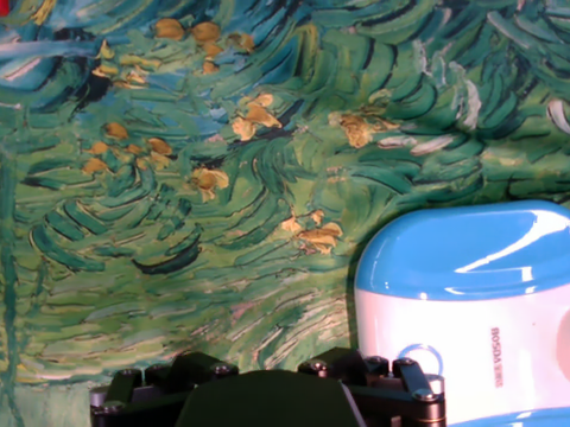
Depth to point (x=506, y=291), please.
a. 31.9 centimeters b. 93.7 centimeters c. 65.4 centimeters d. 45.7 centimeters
a
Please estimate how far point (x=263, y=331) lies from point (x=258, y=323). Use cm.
0.6 centimeters.
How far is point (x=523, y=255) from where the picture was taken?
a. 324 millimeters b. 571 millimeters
a
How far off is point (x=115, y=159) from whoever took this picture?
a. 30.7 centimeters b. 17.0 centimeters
a
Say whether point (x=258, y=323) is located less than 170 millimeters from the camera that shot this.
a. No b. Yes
a
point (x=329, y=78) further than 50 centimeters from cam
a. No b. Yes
a
